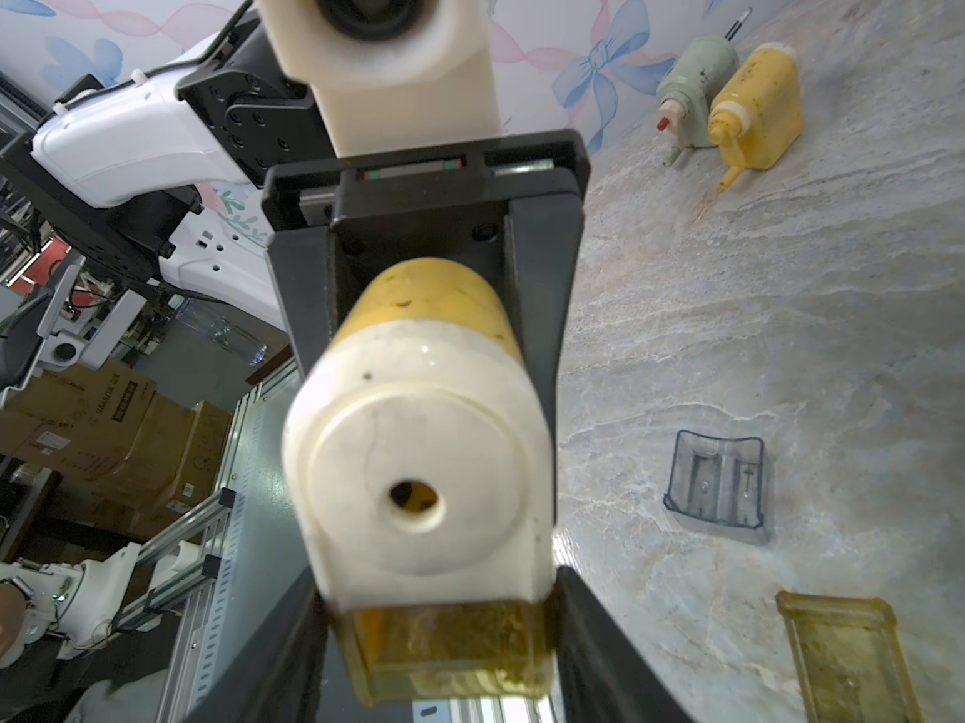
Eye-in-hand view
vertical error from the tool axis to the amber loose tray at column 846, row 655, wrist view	Down by 16.1cm
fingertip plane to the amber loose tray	7.9cm
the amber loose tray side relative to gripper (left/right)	Right
